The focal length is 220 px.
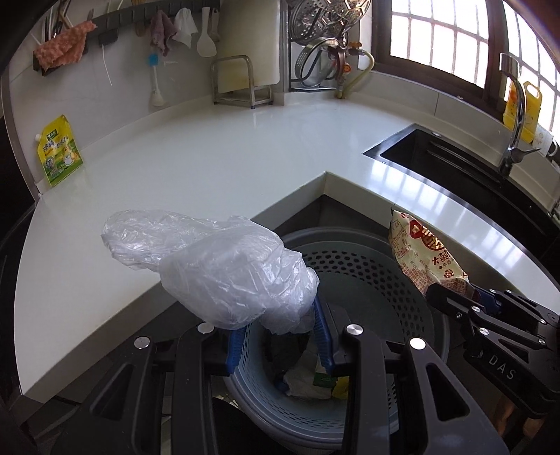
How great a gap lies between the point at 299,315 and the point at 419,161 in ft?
2.190

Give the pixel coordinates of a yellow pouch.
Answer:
(58,150)

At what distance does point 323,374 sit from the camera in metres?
0.341

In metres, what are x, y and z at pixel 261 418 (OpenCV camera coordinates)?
(-0.016, 0.158, 0.134)

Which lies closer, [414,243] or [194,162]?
[414,243]

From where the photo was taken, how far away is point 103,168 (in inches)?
13.22

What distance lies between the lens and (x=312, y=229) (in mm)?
278

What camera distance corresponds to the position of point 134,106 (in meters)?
0.448

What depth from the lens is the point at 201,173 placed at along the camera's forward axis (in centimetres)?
27.0

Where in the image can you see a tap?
[519, 115]

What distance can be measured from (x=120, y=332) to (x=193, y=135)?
0.390m

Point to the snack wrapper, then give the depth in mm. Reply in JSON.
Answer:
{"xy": [420, 255], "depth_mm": 151}

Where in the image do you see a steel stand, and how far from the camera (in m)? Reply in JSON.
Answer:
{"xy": [251, 79], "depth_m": 0.467}

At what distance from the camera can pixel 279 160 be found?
0.943 ft

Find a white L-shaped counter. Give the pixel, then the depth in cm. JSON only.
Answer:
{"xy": [195, 164], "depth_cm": 29.2}

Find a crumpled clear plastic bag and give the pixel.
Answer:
[216, 269]

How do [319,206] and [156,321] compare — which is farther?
[319,206]

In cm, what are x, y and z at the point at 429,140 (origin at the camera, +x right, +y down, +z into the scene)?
(44.4, -27.9, 48.0)

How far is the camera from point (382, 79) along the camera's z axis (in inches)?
21.86

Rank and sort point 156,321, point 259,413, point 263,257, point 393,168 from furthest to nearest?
1. point 393,168
2. point 156,321
3. point 259,413
4. point 263,257

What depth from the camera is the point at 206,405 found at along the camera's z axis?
0.043 m

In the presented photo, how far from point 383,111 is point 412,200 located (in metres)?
0.545

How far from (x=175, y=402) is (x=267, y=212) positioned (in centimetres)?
19.2
